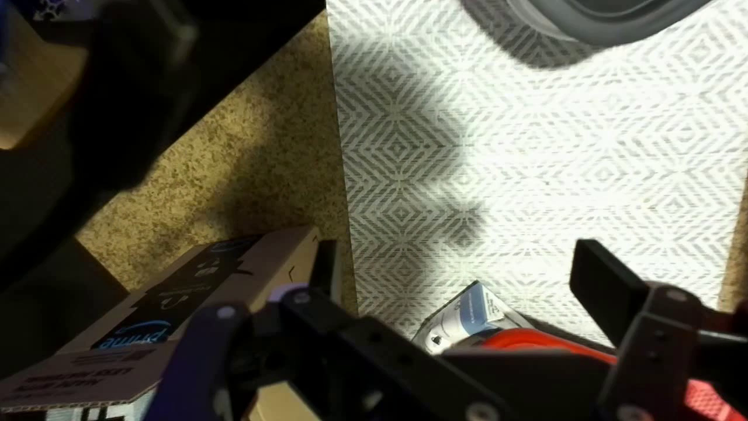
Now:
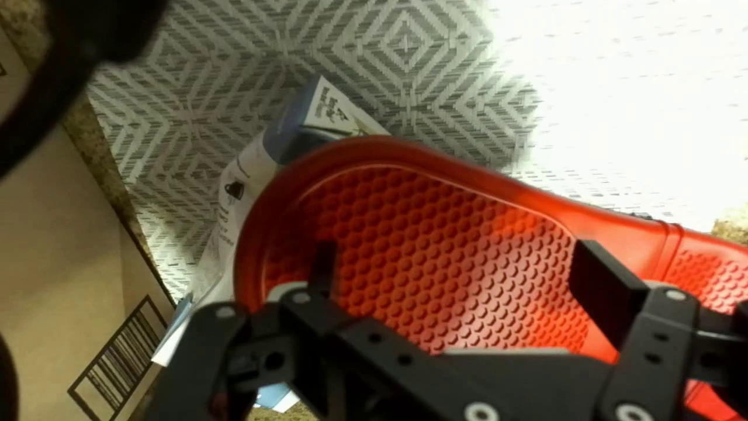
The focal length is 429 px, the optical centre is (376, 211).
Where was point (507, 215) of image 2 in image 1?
hidden
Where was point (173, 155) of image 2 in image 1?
[390, 313]
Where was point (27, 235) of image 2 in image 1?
hidden
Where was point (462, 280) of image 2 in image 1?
hidden
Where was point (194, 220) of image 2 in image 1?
hidden
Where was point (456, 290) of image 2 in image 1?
hidden
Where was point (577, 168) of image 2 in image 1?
hidden
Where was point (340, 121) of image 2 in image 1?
[498, 315]
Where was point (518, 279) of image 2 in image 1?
hidden
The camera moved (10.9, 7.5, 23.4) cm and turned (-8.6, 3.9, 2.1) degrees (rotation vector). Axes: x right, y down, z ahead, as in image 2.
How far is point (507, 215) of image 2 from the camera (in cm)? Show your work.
In image 1: hidden, so can't triangulate
Estimated depth: about 17.3 cm
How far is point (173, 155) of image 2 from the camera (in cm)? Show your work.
In image 1: (390, 313)
Lens distortion: small
Corrected for the turn = (390, 313) rotated by (8.6, -3.9, -2.1) degrees = (363, 247)
Parallax in x = 363 - 173 = 190 px
Pixels from centre = 363 - 376 = -13 px
Depth = (focal length * move right - pixels from centre * move ahead) / parallax = (429 * 10.9 - (-13) * 23.4) / 190 = (4676.1 - (-304.2)) / 190 = 4980.3 / 190 = 26.2 cm
